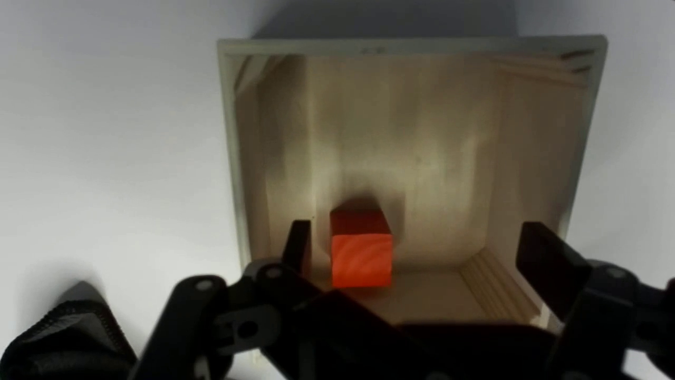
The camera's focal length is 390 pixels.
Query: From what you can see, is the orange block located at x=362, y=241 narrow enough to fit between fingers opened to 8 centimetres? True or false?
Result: true
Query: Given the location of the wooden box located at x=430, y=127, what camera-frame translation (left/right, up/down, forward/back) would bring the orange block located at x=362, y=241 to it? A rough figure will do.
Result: right by 4 centimetres, up by 6 centimetres, forward by 1 centimetre
